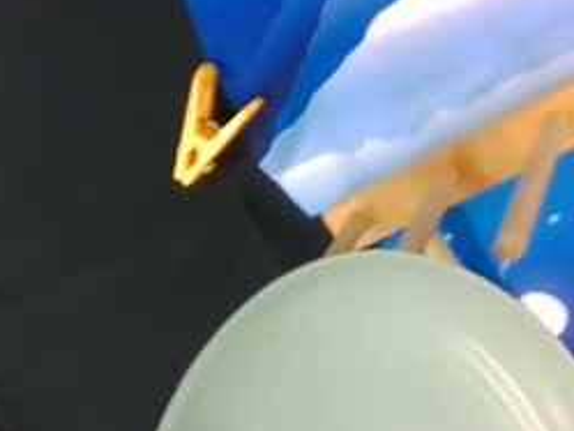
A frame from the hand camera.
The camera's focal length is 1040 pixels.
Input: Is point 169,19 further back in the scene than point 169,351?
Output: no
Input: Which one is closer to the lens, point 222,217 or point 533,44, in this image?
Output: point 533,44
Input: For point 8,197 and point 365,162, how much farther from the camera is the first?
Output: approx. 8.5cm
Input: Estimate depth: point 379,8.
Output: approx. 42.1cm
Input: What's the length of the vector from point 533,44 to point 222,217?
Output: approx. 16.0cm
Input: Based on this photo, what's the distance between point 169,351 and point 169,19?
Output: approx. 17.8cm
